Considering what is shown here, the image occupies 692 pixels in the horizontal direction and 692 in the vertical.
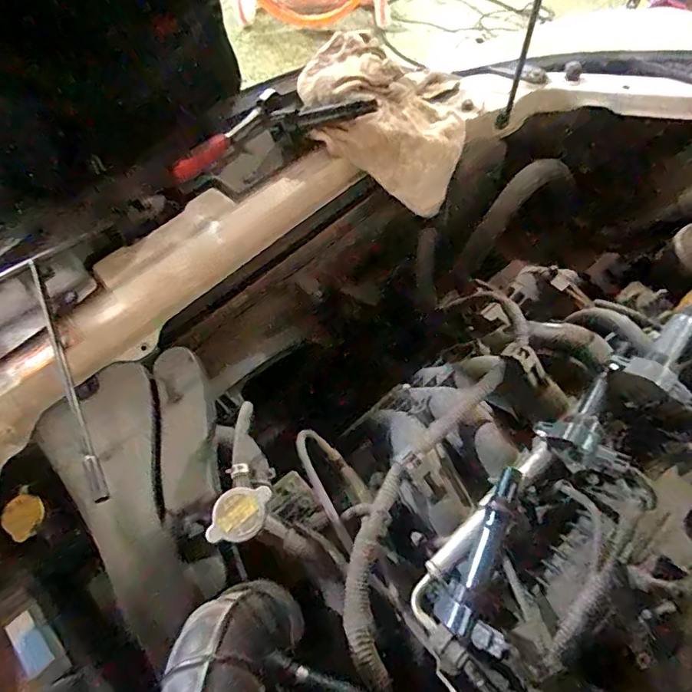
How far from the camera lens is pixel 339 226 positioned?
2.074ft

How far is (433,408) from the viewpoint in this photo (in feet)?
1.76

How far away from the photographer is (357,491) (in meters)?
0.50

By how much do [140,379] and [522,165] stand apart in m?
0.58

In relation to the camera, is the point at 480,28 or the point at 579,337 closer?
the point at 579,337

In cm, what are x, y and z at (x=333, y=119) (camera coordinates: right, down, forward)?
(-1.6, -28.6, 61.9)

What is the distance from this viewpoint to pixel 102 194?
0.59m

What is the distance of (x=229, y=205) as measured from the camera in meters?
0.61

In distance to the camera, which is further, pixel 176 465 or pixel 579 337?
pixel 579 337

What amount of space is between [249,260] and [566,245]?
0.45 metres

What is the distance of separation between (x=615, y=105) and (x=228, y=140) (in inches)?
20.33

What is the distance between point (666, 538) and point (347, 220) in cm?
47.8

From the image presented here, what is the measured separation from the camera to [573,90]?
2.176 ft

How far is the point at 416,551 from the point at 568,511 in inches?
5.80

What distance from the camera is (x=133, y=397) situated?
52.5cm

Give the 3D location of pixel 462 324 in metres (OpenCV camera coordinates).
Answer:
(0.160, -0.029, 0.675)

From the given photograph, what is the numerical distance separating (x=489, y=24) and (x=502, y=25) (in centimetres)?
4.7

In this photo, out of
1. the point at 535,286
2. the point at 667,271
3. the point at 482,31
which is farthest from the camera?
the point at 482,31

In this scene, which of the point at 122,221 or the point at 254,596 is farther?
the point at 122,221

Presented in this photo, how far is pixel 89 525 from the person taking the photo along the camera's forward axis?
460 mm

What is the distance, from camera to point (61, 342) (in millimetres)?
519

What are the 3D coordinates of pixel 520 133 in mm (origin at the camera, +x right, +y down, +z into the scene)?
(245, -299, 690)

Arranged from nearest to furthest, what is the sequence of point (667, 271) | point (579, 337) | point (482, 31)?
1. point (579, 337)
2. point (667, 271)
3. point (482, 31)
